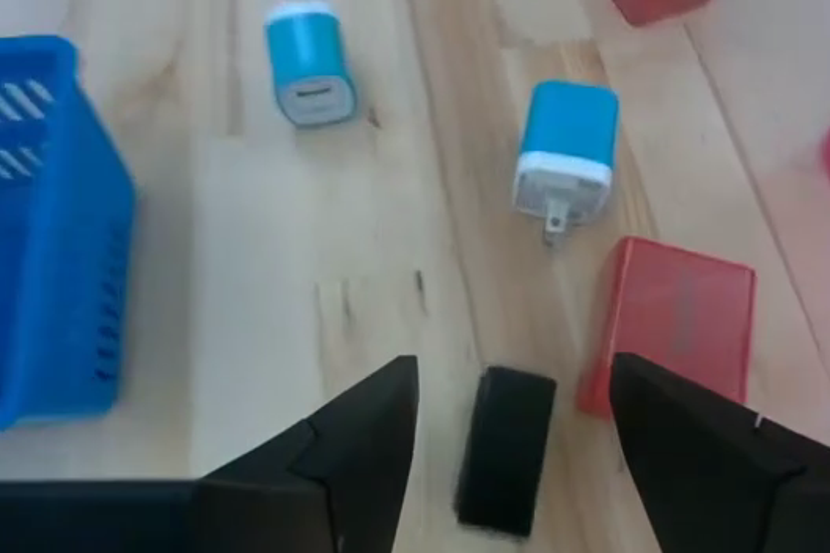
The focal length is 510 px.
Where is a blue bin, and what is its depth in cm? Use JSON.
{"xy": [51, 183], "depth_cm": 13.4}
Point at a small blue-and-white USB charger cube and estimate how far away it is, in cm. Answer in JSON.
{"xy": [316, 88], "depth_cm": 18.7}
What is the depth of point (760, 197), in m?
0.205
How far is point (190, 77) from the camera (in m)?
0.213
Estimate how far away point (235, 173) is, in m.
0.197
